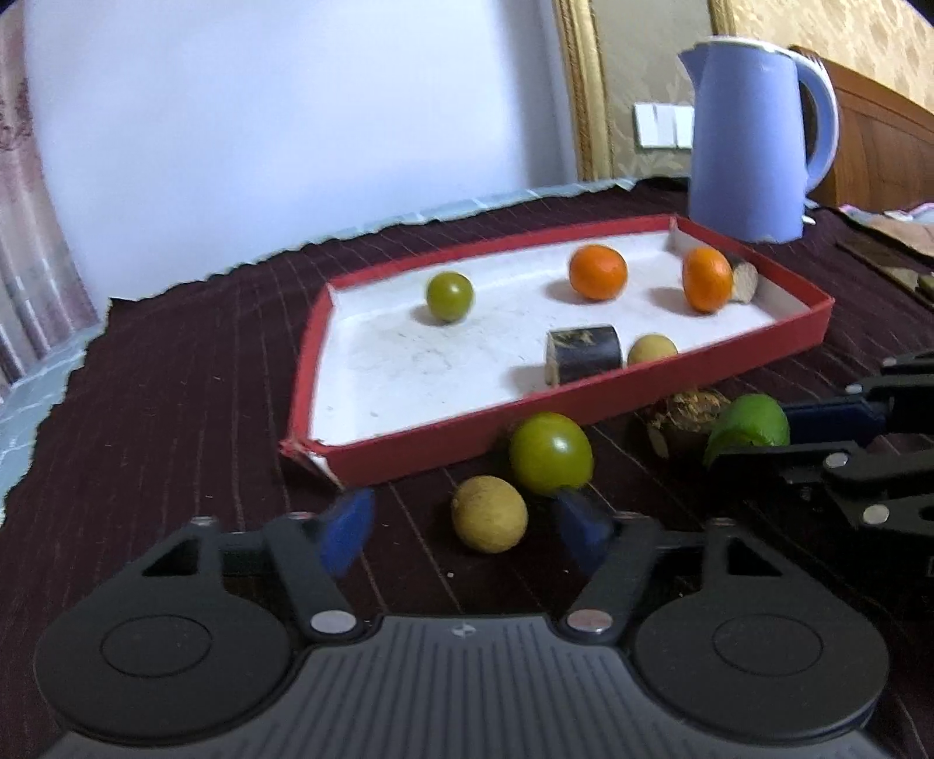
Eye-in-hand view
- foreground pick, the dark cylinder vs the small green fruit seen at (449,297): the dark cylinder
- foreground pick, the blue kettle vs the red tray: the red tray
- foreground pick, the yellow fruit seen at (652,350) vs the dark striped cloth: the yellow fruit
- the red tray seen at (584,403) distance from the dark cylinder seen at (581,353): 26 millimetres
